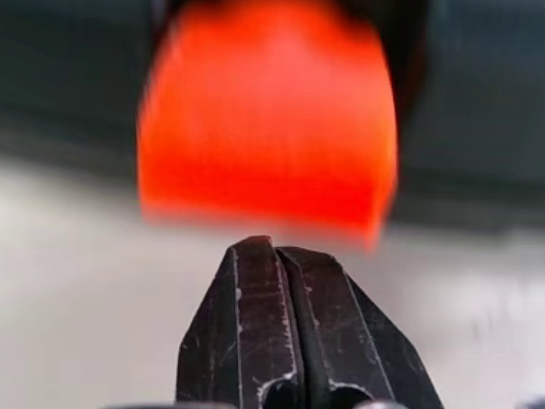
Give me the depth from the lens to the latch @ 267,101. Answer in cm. 6.7 cm
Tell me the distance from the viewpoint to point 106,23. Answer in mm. 77 mm
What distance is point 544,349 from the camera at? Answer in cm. 11.3 cm
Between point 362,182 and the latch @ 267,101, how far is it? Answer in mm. 14 mm
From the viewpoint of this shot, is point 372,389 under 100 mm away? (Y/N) Y
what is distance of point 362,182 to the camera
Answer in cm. 6.6 cm
